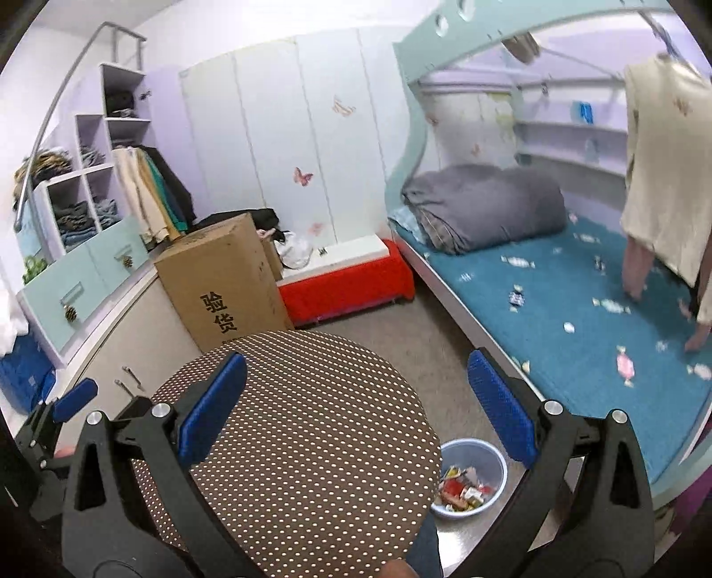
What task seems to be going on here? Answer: Unclear, possibly tidying a bedroom
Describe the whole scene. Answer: This is a small bedroom with a bunk bed on the right and shelves of clothes on the left. A round table with a brown dotted cover is in front, with a cardboard box behind it and a small trash bin on the floor beside it. Black gripper jaws with blue pads reach into view from the bottom.
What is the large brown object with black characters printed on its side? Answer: It is a cardboard box.
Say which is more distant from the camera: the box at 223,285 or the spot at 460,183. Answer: The spot at 460,183, I'd say.
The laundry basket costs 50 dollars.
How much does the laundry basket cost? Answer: 50 dollars
